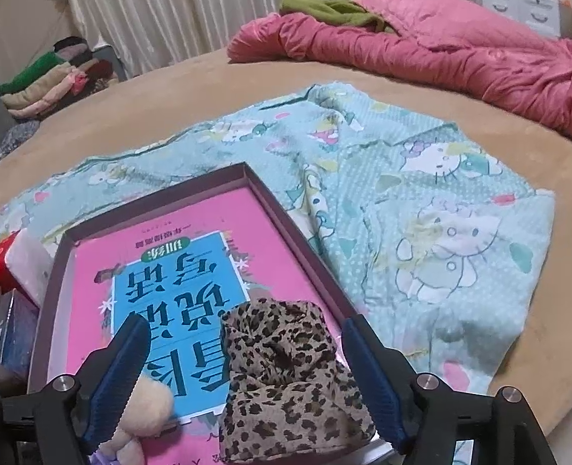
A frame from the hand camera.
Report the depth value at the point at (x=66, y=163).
57.1 centimetres.
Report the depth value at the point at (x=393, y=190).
29.7 centimetres.
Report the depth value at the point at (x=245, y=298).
22.7 centimetres.
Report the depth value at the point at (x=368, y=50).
63.2 centimetres.
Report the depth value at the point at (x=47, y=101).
132.2 centimetres.
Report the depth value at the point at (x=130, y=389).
8.5 centimetres.
